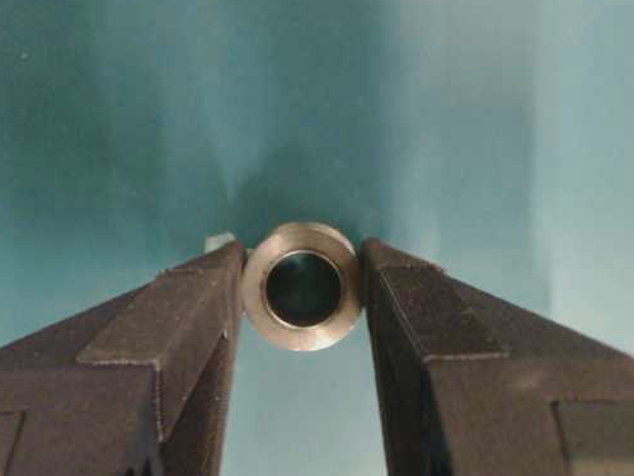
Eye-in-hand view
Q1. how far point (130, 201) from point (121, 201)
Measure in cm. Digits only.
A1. 0.2

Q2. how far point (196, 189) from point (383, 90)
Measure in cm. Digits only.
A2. 4.3

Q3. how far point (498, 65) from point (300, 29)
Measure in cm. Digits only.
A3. 4.0

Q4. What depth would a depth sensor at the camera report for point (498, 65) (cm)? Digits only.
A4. 16.0

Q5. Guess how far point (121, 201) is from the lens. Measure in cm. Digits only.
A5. 16.4

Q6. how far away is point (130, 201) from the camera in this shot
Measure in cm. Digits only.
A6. 16.4

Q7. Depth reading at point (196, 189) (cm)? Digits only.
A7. 16.4

